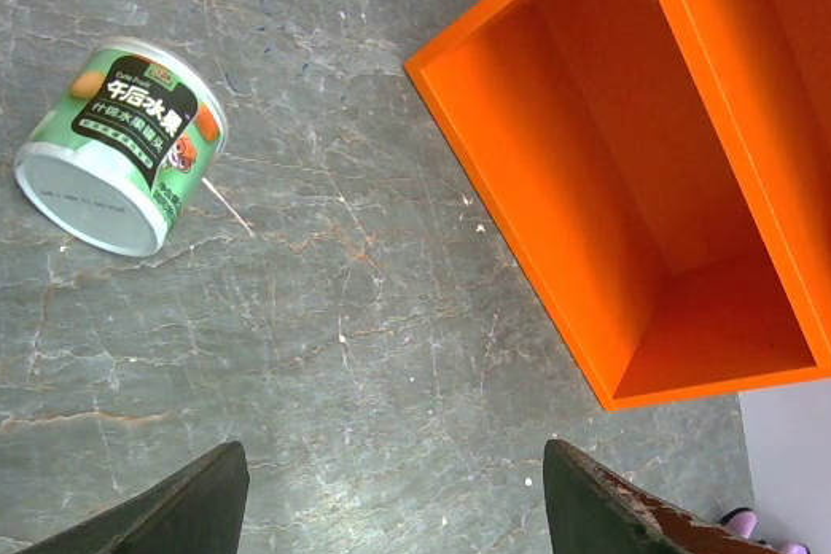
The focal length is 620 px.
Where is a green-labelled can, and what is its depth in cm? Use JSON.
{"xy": [123, 144], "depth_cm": 24.4}
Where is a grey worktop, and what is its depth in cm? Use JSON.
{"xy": [362, 339], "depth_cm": 39.4}
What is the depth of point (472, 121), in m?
0.49
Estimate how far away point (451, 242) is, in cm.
46.9
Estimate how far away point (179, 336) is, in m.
0.31
